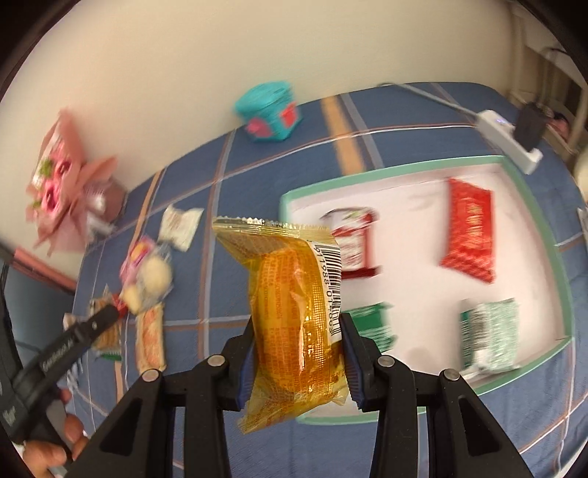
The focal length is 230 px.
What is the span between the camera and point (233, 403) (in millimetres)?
60

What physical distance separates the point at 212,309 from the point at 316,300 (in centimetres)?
20.8

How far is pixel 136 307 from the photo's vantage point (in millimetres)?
287

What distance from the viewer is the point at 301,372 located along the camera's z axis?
0.271 ft

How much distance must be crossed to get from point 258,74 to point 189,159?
238mm

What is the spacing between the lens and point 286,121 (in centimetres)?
31.9

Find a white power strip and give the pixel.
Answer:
[509,142]

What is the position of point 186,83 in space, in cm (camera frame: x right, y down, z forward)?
(-21.6, -33.8, 29.7)

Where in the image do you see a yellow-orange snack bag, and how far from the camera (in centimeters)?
[294, 305], 8.7 centimeters

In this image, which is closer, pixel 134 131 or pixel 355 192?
pixel 355 192

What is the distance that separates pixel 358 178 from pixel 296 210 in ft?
0.269

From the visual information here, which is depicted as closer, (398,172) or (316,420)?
(316,420)

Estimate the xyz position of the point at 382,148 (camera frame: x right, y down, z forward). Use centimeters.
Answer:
(11.3, -14.8, 26.3)

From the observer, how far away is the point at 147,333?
0.247 meters

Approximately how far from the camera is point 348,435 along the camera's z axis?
159 millimetres

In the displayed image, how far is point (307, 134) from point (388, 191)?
0.570 feet

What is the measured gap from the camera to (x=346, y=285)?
0.215 m

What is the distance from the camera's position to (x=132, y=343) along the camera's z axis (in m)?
0.285

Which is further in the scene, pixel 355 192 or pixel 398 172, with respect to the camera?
pixel 355 192
